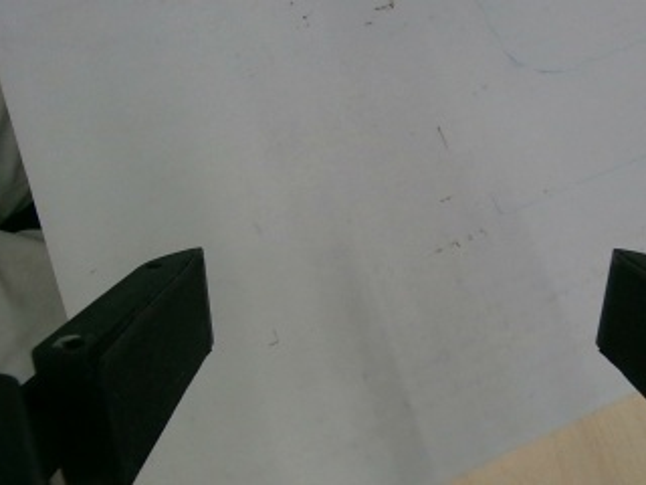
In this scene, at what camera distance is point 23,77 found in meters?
0.281

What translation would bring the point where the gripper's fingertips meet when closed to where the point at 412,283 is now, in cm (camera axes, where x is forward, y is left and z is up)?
(13.8, -3.3, -1.7)

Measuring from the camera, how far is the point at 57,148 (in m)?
0.272

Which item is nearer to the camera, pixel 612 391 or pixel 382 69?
pixel 612 391

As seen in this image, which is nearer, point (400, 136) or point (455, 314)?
point (455, 314)

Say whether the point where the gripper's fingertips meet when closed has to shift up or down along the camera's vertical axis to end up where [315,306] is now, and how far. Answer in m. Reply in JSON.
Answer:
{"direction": "down", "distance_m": 0.029}

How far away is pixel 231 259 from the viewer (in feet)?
0.838

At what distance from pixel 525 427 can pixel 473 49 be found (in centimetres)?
23.2

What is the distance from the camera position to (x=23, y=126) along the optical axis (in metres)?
0.275

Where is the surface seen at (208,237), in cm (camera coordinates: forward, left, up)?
(25.8, 6.5, 0.3)

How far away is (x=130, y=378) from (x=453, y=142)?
0.782 feet

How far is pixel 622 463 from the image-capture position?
22.5cm

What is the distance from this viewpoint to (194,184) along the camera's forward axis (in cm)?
26.5

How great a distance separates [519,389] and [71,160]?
0.949 feet

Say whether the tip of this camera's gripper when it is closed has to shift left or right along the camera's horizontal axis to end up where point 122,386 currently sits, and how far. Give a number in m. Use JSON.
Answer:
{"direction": "left", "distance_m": 0.048}

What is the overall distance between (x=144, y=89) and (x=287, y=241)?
0.425 ft

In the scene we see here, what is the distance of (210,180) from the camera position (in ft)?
0.868

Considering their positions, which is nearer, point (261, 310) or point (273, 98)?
point (261, 310)

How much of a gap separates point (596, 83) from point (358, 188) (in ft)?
0.566

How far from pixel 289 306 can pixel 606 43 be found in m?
0.268

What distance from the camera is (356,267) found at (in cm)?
25.2

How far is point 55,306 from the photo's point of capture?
37.8cm

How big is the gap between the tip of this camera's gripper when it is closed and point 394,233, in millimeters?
146

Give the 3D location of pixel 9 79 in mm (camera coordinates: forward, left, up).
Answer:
(281, 188, 98)

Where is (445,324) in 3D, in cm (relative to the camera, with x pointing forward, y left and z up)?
(24.4, -6.9, -4.6)
